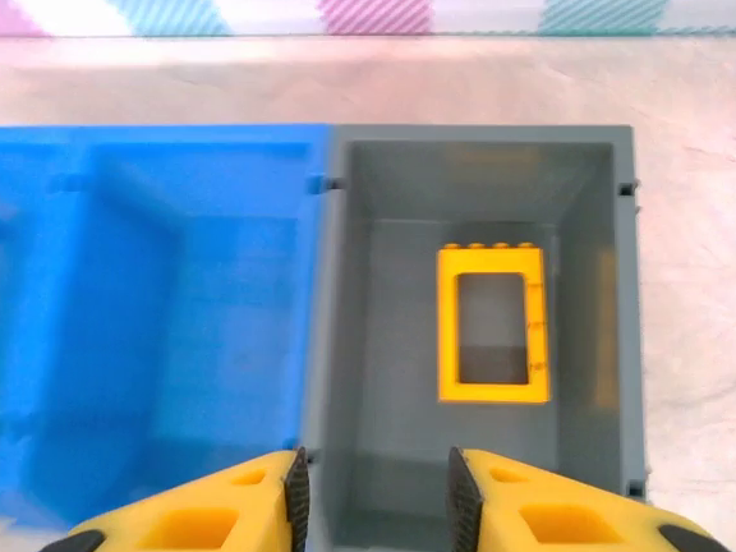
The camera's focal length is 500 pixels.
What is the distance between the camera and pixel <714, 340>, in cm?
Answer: It's roughly 32.6cm from the lens.
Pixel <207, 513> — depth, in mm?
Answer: 69mm, roughly.
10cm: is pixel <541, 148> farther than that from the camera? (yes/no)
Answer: yes
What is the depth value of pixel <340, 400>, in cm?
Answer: I'd estimate 27.5cm.
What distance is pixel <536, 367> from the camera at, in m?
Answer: Its depth is about 0.303m.
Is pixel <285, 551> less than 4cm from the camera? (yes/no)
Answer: no
